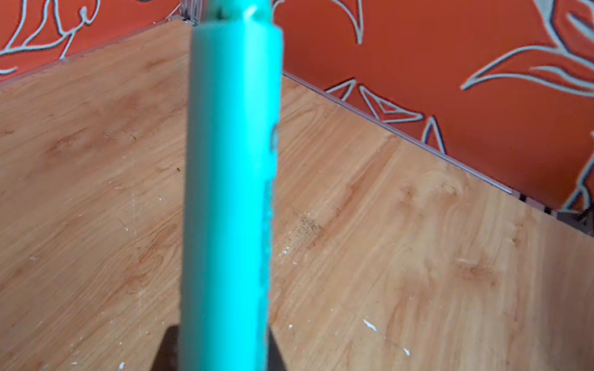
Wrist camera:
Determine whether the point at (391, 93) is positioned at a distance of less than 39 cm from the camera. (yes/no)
No.
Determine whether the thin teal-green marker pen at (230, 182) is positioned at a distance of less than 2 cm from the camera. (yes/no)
No.
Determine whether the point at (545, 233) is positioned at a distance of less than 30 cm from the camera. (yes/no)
No.
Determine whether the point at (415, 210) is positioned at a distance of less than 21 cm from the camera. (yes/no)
No.
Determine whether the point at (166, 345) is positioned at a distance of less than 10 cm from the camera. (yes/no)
Yes.
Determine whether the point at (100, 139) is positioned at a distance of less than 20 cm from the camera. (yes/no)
No.
